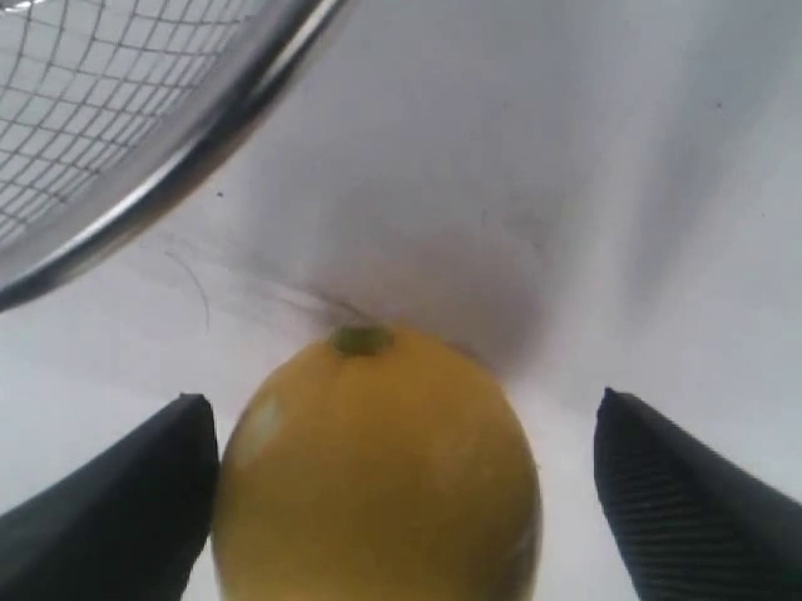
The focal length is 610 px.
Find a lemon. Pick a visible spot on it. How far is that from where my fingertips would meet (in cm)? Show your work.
Where the fingertips would meet: pixel (407, 437), depth ≈ 12.0 cm
Lemon: pixel (377, 465), depth ≈ 9.3 cm
Ahead = object depth − fingertip depth = 9.3 − 12.0 = -2.7 cm
Right of the fingertips ≈ -0.5 cm
Down from the fingertips ≈ -0.3 cm
Total distance = √(ahead² + right² + down²) = √((-2.7)² + (-0.5)² + (-0.3)²) = 2.8 cm
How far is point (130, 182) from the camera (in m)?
0.064
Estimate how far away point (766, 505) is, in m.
0.079
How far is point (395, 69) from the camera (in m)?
0.127
